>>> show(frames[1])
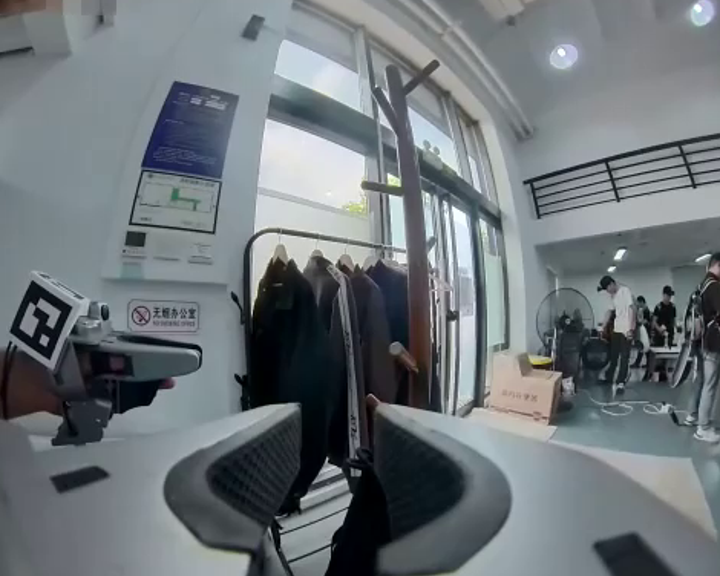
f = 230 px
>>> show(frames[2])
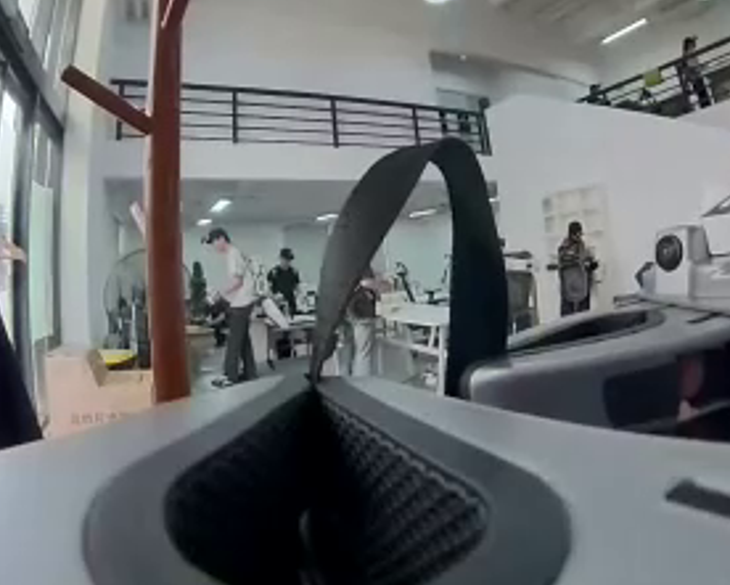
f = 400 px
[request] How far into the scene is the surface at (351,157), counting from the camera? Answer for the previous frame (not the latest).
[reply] 1.64 metres.
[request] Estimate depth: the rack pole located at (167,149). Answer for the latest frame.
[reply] 0.31 metres.
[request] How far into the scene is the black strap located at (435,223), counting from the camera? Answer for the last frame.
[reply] 6.47 metres.
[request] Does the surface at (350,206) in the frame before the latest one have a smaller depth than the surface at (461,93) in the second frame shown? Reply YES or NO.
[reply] YES.
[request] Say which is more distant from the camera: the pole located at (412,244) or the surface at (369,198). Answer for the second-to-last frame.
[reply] The surface at (369,198).
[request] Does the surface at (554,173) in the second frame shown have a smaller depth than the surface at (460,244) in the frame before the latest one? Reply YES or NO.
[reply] NO.
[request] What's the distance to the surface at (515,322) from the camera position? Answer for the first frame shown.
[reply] 3.08 metres.
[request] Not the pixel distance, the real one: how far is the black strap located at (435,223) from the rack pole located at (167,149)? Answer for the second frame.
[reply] 6.38 metres.
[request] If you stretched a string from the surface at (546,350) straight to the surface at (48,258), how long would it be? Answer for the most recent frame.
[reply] 3.79 metres.
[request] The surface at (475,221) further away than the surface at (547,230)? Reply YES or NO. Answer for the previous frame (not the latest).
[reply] NO.
